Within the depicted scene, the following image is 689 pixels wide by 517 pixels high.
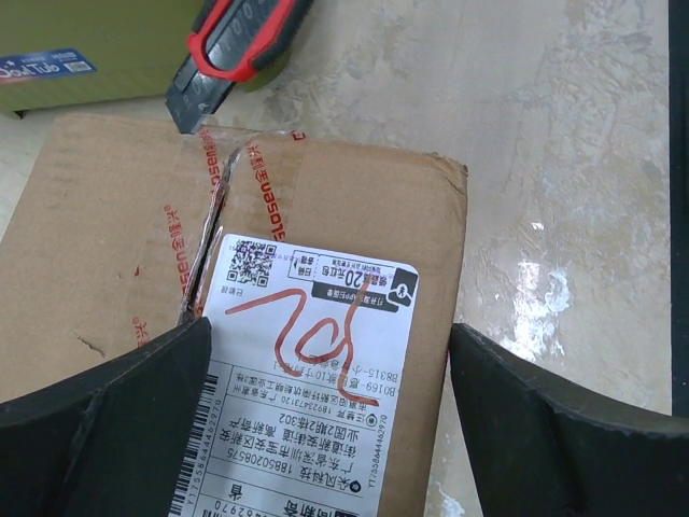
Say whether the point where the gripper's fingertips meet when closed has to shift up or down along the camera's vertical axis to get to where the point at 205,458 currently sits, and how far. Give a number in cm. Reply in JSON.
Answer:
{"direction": "down", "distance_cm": 3.9}

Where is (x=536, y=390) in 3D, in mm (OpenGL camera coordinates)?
(38, -26, -85)

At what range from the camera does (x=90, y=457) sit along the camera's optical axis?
7.9 cm

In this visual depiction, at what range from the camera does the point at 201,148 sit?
0.17 metres

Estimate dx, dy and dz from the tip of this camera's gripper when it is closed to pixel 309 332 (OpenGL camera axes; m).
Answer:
(-0.006, 0.000, 0.005)

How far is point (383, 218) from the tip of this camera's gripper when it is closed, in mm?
45

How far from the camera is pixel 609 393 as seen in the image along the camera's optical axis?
0.979 ft

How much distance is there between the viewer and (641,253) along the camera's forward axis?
0.32 meters

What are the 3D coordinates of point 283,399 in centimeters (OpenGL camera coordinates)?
(-2.2, -4.5, -13.8)

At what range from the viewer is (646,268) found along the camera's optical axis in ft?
1.04

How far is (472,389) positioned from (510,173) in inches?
10.78

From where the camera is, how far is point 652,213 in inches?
12.91

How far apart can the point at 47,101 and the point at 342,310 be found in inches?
16.06

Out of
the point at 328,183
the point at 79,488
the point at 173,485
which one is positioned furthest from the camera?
the point at 328,183

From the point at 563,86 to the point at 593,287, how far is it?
0.18 meters

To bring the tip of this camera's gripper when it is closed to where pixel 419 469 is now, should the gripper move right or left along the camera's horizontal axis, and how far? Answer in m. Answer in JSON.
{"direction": "right", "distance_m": 0.029}

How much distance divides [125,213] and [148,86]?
26.8 cm

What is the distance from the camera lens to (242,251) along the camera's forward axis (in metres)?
0.15

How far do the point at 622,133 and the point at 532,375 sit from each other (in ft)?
1.12

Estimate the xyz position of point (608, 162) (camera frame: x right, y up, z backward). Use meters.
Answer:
(0.212, 0.082, -0.343)

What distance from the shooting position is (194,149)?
16.6cm

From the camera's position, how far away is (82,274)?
160 mm

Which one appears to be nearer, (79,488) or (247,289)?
(79,488)

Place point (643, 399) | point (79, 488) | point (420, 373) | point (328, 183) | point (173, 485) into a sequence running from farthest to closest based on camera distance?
point (643, 399) → point (328, 183) → point (420, 373) → point (173, 485) → point (79, 488)

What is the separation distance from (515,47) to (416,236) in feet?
1.06

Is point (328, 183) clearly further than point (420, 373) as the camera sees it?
Yes

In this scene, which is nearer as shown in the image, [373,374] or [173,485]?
[173,485]
